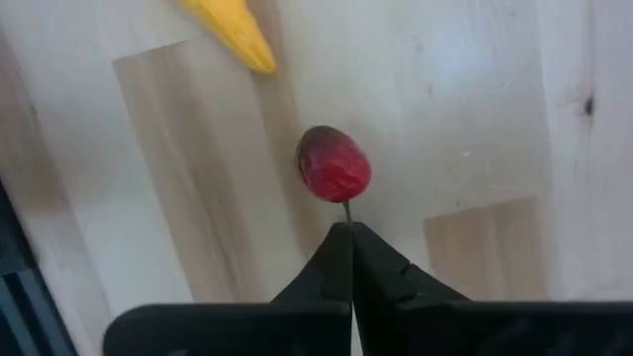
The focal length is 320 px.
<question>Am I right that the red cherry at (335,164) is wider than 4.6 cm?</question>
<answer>no</answer>
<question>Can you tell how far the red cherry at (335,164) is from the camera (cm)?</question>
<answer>8.9</answer>
